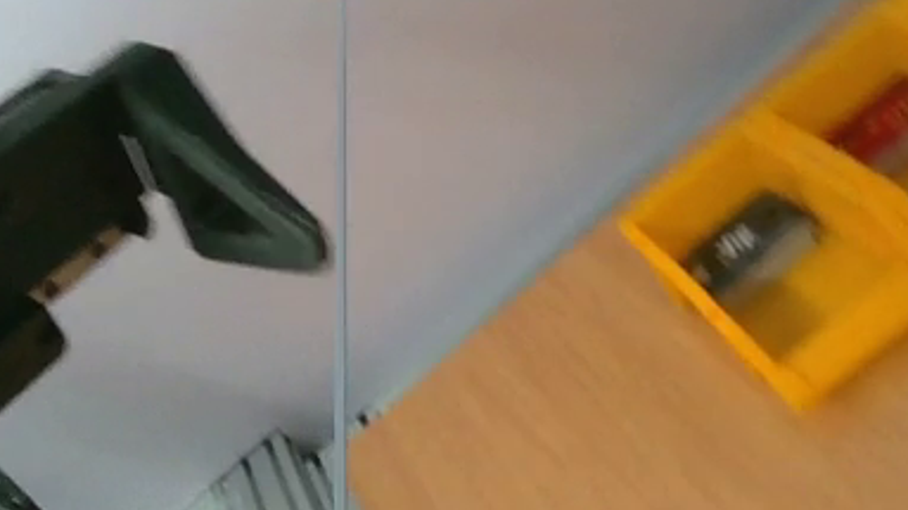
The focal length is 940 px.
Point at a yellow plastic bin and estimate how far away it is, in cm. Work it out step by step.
Position in the image: (811, 323)
Endpoints: (685, 159), (881, 349)
Size in the image = sqrt((881 - 685)^2 + (349 - 159)^2) = 273 px
Real size: about 18.6 cm
Depth = focal length * real size / size in the image = 940 * 18.6 / 273 = 64.0 cm
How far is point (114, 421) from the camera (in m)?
0.85
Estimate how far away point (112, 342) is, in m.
0.81
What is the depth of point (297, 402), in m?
0.90
